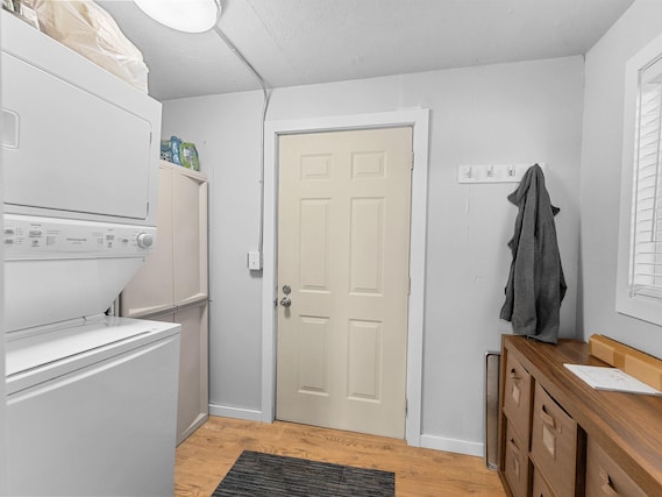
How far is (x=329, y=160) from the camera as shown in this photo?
2.08 meters

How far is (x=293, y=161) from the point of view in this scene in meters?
2.15

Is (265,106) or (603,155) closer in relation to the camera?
(603,155)

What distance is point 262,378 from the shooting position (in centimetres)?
222

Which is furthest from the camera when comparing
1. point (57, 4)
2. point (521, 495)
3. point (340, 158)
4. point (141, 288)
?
point (340, 158)

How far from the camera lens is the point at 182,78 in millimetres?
2040

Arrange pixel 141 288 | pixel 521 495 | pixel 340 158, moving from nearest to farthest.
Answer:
pixel 521 495 < pixel 141 288 < pixel 340 158

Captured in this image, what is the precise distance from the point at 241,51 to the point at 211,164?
2.62 ft

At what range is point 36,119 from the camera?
92 cm

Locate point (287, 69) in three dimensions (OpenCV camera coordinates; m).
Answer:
(-0.26, -1.09, 1.92)

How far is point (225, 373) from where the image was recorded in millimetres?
2315

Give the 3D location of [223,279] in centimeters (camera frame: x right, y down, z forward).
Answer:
(-77, 23, 229)

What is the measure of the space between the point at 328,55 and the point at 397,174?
78 centimetres

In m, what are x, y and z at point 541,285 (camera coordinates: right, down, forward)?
(1.09, 0.19, 1.61)

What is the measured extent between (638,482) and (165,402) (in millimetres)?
1434

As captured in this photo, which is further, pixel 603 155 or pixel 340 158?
pixel 340 158

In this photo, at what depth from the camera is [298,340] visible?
7.20ft

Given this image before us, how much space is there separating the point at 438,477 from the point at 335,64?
2.40 meters

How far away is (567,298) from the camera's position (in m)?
1.73

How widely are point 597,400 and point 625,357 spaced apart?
38 centimetres

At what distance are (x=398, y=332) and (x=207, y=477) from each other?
1337mm

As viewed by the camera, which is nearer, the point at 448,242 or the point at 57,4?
the point at 57,4

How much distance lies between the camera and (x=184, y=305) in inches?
80.1
